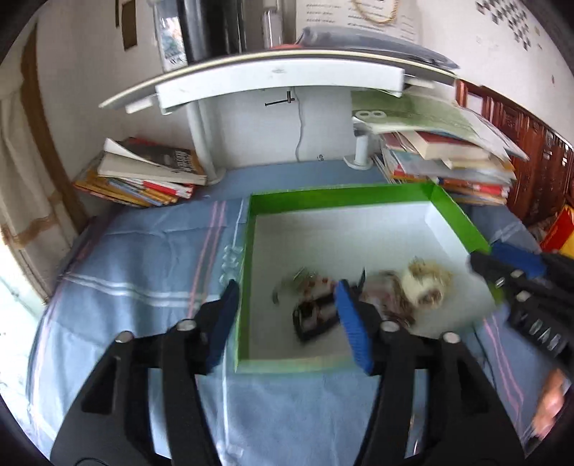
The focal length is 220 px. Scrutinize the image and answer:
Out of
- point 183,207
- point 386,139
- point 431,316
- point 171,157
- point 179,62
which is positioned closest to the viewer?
point 431,316

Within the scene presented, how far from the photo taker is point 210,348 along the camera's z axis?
66 millimetres

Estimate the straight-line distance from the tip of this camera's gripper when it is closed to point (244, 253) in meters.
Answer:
0.076

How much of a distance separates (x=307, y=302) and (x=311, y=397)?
9.9cm

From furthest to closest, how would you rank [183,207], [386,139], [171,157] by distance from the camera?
[171,157] > [183,207] > [386,139]

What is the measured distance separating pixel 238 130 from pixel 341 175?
25.1 cm

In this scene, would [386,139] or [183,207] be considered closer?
[386,139]

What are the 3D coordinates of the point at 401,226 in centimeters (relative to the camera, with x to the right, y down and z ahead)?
(16.8, -0.2, 29.4)

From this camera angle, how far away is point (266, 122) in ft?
1.487

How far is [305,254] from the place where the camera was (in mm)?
275

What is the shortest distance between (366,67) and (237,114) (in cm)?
34.8

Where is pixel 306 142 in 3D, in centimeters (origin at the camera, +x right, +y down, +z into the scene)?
(4.8, -20.1, 49.4)

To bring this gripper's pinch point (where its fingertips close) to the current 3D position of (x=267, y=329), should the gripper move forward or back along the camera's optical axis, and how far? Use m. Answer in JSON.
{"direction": "forward", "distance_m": 0.074}

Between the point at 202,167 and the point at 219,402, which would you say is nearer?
the point at 219,402

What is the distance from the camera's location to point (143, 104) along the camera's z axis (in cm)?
18.3

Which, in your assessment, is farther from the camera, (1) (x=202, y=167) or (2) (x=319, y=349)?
(1) (x=202, y=167)

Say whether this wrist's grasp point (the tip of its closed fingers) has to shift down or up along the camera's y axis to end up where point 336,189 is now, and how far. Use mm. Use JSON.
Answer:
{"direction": "up", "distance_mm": 81}

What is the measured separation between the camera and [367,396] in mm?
147

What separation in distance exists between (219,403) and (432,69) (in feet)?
1.339

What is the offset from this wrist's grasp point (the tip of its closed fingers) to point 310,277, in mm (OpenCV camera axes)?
(27, 23, 118)

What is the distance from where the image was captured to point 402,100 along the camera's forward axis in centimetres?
28.7

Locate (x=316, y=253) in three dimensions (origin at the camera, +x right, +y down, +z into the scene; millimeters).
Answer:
(37, 33, 275)

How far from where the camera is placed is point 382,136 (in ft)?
1.094

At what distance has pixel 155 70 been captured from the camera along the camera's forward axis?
32.8 cm

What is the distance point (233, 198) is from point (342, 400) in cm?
36.0

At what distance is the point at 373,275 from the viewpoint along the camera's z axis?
0.805 ft

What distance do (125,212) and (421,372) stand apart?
0.563m
